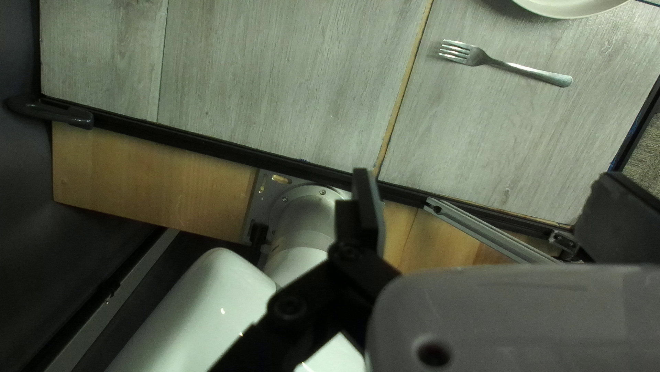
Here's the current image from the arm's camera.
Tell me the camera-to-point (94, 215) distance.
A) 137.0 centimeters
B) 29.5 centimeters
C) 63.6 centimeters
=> C) 63.6 centimeters
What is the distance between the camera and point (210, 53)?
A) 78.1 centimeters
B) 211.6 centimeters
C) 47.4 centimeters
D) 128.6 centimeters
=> C) 47.4 centimeters
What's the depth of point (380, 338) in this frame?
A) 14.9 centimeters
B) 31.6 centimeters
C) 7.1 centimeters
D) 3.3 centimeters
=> C) 7.1 centimeters
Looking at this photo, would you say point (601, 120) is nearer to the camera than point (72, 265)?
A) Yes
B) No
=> A) Yes
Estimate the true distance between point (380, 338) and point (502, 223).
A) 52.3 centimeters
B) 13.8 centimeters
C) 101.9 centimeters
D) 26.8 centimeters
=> A) 52.3 centimeters
